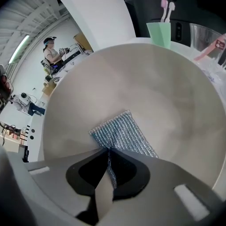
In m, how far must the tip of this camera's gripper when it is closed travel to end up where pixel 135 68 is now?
0.184

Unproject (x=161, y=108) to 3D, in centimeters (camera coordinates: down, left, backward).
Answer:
(-1.2, -11.7, -14.1)

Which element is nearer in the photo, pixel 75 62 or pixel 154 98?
pixel 154 98

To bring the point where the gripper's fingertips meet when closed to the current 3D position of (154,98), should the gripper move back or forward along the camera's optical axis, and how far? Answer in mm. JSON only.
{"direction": "forward", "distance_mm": 46}

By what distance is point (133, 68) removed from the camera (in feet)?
0.474

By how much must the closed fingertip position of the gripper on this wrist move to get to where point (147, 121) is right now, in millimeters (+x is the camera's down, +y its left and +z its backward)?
(-38, -91, -37)

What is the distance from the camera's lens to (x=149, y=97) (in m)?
0.154

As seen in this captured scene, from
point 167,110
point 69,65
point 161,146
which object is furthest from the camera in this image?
point 69,65

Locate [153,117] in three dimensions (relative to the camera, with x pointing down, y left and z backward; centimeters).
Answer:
(1.0, -9.2, -14.2)

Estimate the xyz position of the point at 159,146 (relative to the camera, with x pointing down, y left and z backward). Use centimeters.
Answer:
(6.9, -9.8, -11.6)

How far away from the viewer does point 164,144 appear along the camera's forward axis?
0.114 metres

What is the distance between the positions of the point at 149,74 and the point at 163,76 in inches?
1.31

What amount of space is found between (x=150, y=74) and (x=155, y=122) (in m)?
0.116

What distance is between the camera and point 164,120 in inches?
5.21

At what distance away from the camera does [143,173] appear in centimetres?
4.1

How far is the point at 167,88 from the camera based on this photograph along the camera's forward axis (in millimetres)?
133

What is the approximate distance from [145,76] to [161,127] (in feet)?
0.417

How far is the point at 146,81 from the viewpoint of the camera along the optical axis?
5.94 inches

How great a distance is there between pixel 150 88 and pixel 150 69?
4.9 cm

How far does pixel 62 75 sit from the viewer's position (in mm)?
495

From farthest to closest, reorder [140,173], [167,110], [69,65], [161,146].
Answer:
1. [69,65]
2. [167,110]
3. [161,146]
4. [140,173]

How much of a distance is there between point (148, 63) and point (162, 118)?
0.132m

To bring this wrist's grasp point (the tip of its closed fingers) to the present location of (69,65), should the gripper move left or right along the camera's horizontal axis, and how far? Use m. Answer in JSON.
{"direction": "left", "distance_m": 0.382}

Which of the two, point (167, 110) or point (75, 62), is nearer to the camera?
point (167, 110)

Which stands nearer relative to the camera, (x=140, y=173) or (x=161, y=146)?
(x=140, y=173)

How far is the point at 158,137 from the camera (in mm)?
124
